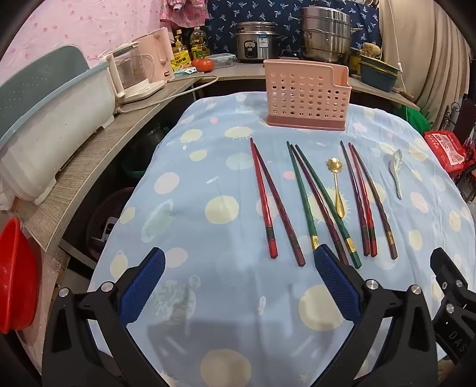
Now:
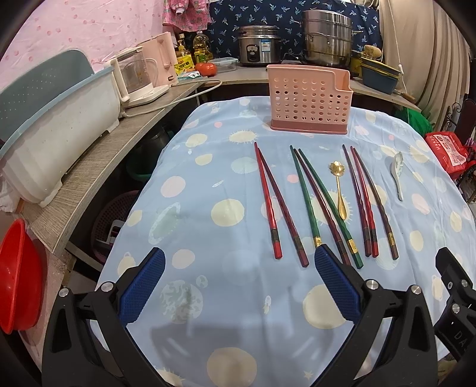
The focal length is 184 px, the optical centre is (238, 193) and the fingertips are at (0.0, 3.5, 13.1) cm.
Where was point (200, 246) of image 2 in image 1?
[193, 245]
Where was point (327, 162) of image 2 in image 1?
[324, 159]
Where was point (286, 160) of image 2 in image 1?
[283, 157]
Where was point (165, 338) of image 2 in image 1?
[163, 336]
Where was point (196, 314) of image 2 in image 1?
[189, 314]
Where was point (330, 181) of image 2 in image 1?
[327, 178]
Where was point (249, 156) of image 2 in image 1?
[244, 152]
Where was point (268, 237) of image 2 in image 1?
[263, 235]
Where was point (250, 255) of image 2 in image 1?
[245, 254]
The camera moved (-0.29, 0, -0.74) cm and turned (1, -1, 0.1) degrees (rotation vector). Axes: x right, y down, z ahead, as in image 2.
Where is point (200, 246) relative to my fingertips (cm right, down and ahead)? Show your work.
Match in image 1: (193, 245)
Lens distortion: small
Without the rotation = (193, 245) rotated by (-1, 1, -0.1) degrees = (196, 248)
Parallax in x = 196 - 200 = -4 px, too small to triangulate
Depth by eye ≈ 22.1 cm
Right of the camera ≈ -4.8 cm
Down from the camera ≈ 6.8 cm
Offset = (right, down, depth) - fingertips = (-4.8, 6.8, 22.1) - (0.0, 3.5, 13.1) = (-4.8, 3.3, 9.0) cm
Between the fingers? no
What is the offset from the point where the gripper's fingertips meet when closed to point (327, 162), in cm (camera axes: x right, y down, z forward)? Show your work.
Match in image 1: (324, 159)
Lens distortion: small
Without the rotation = (324, 159) rotated by (-1, 1, -0.1) degrees = (328, 162)
Parallax in x = 328 - 327 = 1 px, too small to triangulate
Depth by eye ≈ 30.1 cm
Right of the camera ≈ 16.1 cm
Down from the camera ≈ -5.5 cm
Offset = (right, down, depth) - fingertips = (16.1, -5.5, 30.1) - (0.0, 3.5, 13.1) = (16.1, -9.0, 17.0) cm
Between the fingers? no
